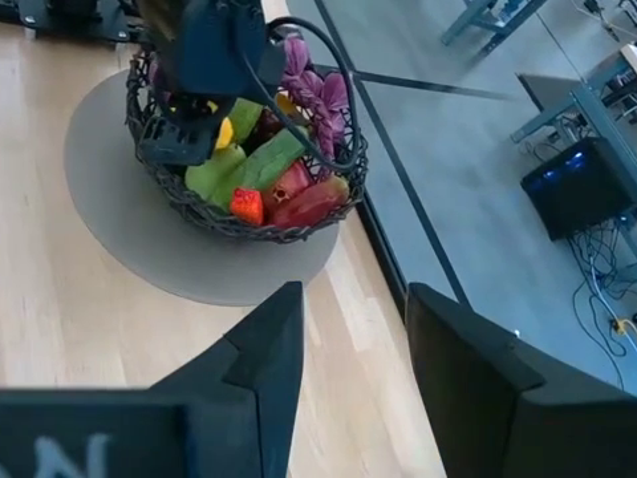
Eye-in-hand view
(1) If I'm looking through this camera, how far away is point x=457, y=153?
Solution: 2378 mm
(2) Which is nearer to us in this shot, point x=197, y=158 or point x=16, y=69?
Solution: point x=197, y=158
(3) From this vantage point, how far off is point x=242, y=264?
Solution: 535 mm
